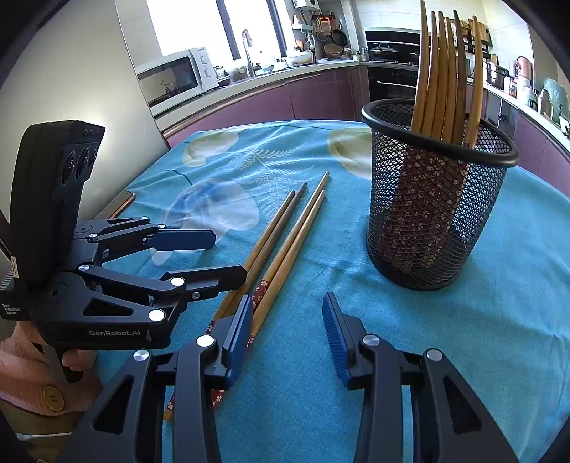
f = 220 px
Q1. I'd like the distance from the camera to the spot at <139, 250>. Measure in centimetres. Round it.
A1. 15

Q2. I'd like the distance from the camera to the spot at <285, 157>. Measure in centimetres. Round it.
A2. 27

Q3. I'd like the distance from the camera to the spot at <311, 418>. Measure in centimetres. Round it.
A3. 9

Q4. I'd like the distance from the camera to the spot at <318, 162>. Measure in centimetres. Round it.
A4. 24

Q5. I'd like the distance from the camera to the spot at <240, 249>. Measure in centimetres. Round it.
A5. 18

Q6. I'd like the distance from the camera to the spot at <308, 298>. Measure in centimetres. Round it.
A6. 14

